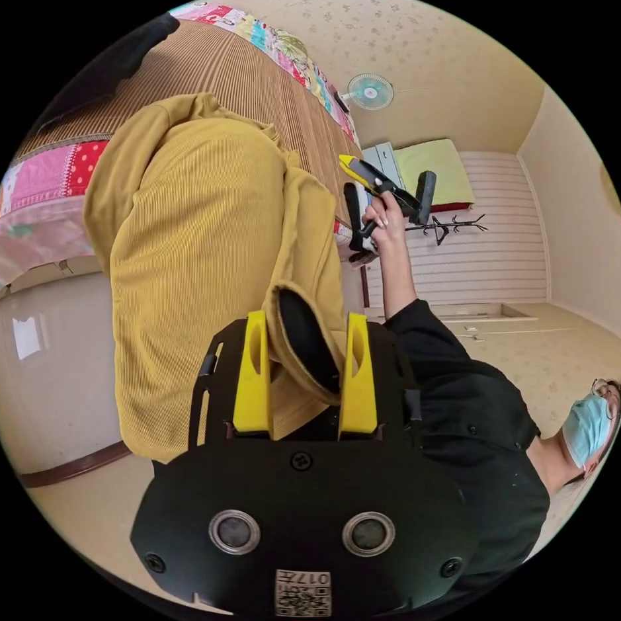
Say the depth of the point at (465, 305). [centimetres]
About 212.3cm
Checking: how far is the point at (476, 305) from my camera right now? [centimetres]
About 202.0cm
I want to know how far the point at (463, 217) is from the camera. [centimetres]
About 182.3cm
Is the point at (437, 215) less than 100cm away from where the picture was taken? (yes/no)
No
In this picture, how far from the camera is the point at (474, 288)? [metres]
About 2.022m
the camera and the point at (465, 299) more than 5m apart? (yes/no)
No
